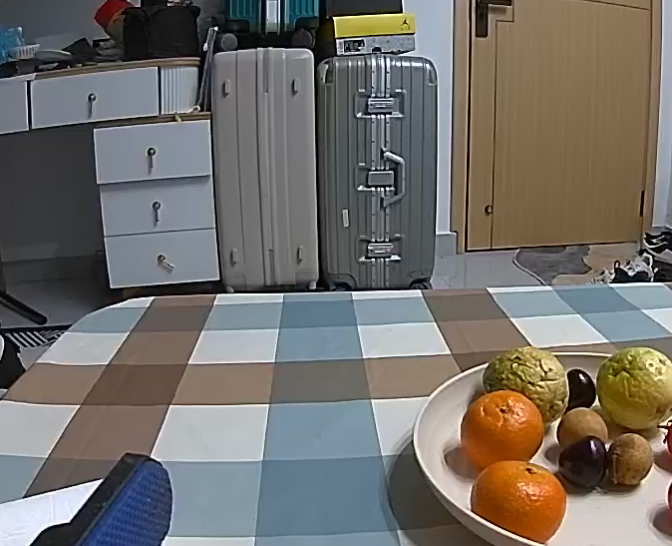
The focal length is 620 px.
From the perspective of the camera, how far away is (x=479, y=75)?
258.3 centimetres

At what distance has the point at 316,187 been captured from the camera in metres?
1.980

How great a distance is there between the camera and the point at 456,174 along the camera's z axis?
269.2 cm

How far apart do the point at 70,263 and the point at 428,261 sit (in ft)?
5.061

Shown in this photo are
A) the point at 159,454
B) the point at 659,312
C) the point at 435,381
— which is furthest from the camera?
the point at 659,312

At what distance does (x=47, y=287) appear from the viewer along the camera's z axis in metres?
2.367

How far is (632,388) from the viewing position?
0.340m

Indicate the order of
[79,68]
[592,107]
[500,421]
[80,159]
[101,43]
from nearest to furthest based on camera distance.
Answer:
1. [500,421]
2. [79,68]
3. [101,43]
4. [80,159]
5. [592,107]

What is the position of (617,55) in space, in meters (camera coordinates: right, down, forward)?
(1.341, -1.077, 2.634)

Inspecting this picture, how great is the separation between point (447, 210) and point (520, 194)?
0.370 meters

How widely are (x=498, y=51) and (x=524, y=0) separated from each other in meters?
0.286

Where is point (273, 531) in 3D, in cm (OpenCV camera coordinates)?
(-3.5, 13.2, 29.7)

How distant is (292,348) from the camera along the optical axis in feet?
1.717

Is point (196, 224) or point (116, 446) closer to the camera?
point (116, 446)

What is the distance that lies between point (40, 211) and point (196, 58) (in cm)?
107.2

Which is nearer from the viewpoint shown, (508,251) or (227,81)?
(227,81)

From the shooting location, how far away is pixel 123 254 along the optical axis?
1.979 meters

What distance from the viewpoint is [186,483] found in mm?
339

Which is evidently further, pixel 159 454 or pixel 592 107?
pixel 592 107

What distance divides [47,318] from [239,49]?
1.163 metres

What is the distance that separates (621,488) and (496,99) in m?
2.554

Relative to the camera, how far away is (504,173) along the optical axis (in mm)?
2723

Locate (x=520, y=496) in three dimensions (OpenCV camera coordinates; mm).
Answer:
(81, 101, 255)
